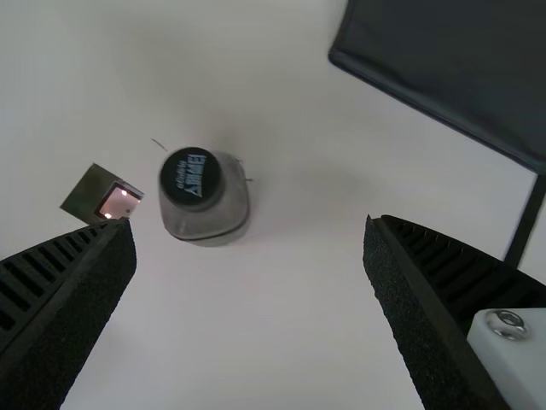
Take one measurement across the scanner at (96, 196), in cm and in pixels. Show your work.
True size ≈ 6.7 cm
Opposite edges: (77, 184), (126, 216)
Apparent size = √((126 − 77)² + (216 − 184)²) = 59 px
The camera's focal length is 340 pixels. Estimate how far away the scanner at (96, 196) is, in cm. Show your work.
Distance = focal length × true size / apparent size = 340 × 6.7 / 59 = 38.6 cm
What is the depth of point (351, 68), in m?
0.40
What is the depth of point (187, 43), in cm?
40.7
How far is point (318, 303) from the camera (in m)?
0.35
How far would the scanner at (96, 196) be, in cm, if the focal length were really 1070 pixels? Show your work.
Distance = focal length × true size / apparent size = 1070 × 6.7 / 59 = 121.5 cm
